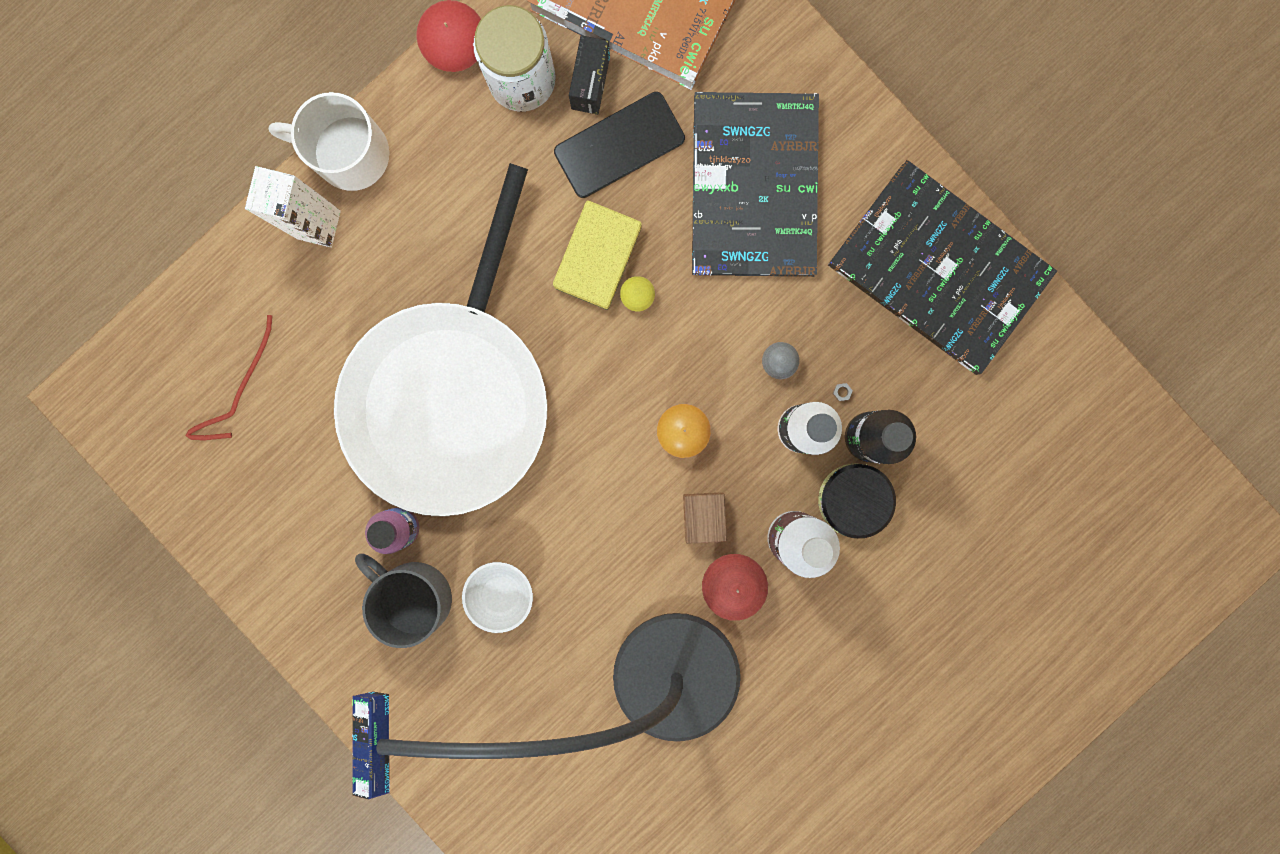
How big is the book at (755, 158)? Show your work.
Physical size ≈ 20.9 cm
Opposite edges: (754, 275), (756, 93)
Apparent size = √((756 - 754)² + (275 - 93)²) = 182 px
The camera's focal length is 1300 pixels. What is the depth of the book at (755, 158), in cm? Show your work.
Distance = focal length · physical size / apparent size = 1300 · 20.9 / 182 = 149.3 cm
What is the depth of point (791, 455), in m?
1.513
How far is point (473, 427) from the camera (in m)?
1.509
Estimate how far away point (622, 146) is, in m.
1.507
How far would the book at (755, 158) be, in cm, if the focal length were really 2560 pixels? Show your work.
Distance = focal length · physical size / apparent size = 2560 · 20.9 / 182 = 294.0 cm
